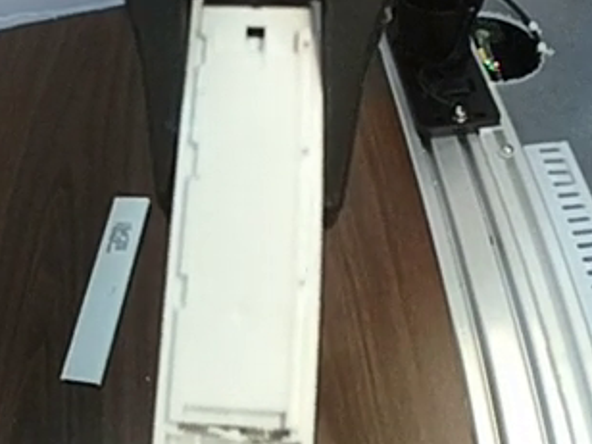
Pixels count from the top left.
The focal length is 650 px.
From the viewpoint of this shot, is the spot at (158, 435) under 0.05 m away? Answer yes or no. No
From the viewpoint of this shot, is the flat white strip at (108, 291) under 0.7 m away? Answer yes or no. Yes
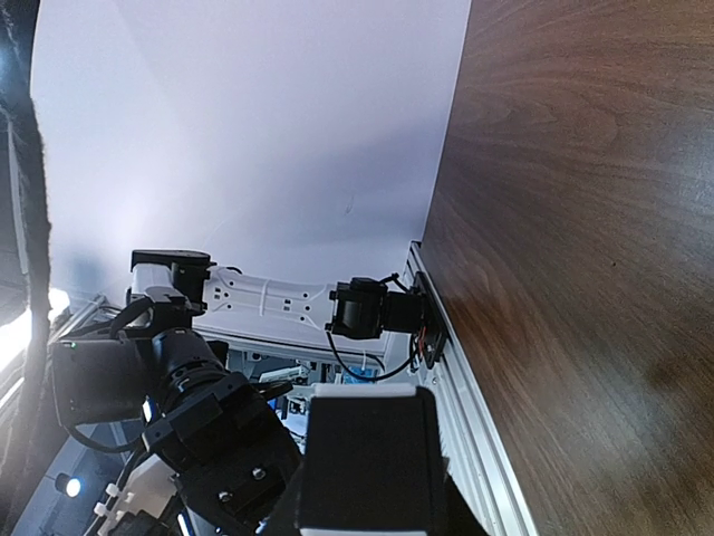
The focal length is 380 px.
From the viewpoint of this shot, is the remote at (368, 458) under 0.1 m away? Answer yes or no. Yes
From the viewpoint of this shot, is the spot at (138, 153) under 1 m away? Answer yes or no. Yes
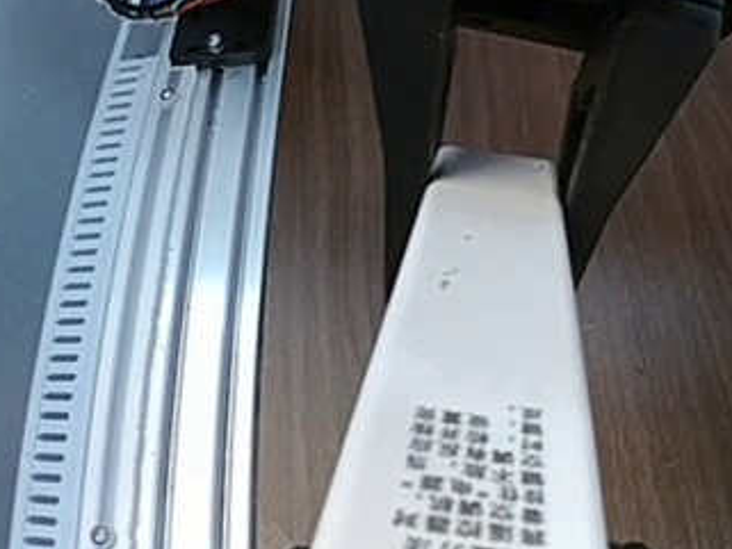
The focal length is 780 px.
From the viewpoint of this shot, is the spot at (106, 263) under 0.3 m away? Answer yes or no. No
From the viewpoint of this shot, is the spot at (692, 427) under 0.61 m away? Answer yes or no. Yes
